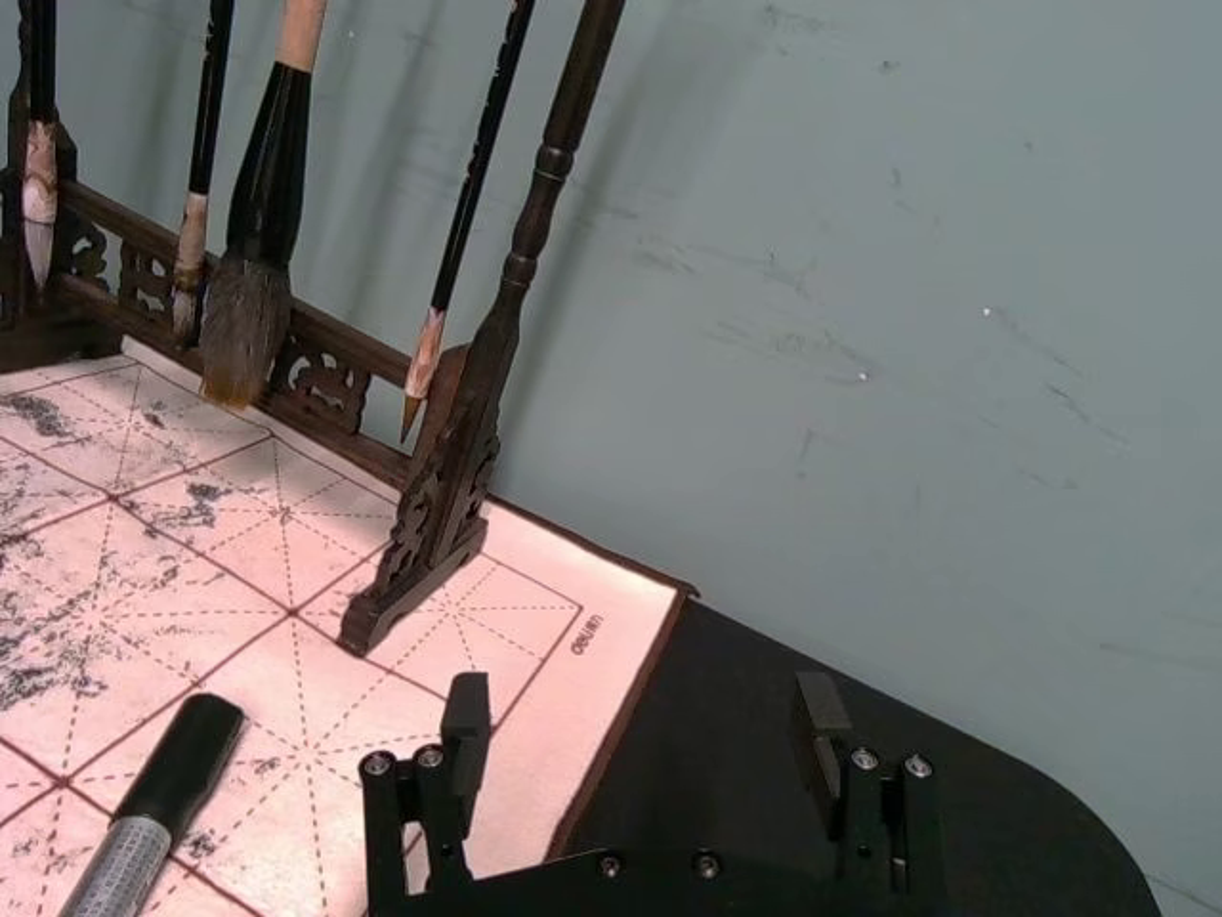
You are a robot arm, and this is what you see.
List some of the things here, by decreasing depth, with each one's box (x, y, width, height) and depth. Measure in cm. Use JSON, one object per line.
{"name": "wooden brush stand", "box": [0, 0, 624, 655], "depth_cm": 43.8}
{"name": "calligraphy brush", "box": [21, 0, 36, 290], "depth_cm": 33.4}
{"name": "white calligraphy practice mat", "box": [0, 342, 682, 575], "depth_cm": 32.2}
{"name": "calligraphy brush", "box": [172, 0, 63, 346], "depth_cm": 31.9}
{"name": "calligraphy brush", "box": [200, 0, 127, 409], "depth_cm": 30.0}

